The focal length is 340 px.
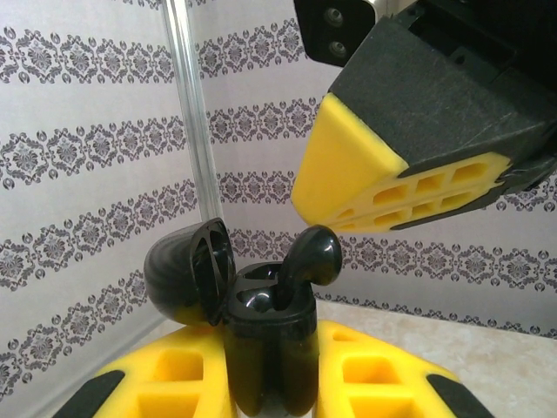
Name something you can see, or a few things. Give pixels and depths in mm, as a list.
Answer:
- charging case [265, 347]: 64 mm
- black earbud [309, 257]: 80 mm

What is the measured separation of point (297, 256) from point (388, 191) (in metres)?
0.04

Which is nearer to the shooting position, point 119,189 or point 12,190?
point 12,190

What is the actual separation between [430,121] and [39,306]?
57.7cm

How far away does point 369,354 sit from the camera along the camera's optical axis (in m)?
0.07

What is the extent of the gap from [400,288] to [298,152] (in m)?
0.32

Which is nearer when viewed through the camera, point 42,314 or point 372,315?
point 42,314

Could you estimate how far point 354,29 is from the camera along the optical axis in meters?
0.15

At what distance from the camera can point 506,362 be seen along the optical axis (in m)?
0.46

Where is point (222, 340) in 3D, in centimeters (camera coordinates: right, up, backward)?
(-1.1, -2.8, -7.3)

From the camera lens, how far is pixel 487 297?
576mm

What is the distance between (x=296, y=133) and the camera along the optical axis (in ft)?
2.13

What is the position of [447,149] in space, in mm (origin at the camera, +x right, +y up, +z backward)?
(45, 16, -87)

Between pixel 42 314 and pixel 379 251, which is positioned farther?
pixel 379 251

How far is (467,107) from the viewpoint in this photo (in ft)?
0.29

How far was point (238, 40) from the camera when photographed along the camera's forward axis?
0.65 meters

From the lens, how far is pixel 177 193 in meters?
0.72

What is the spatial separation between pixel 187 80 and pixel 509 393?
2.413 ft
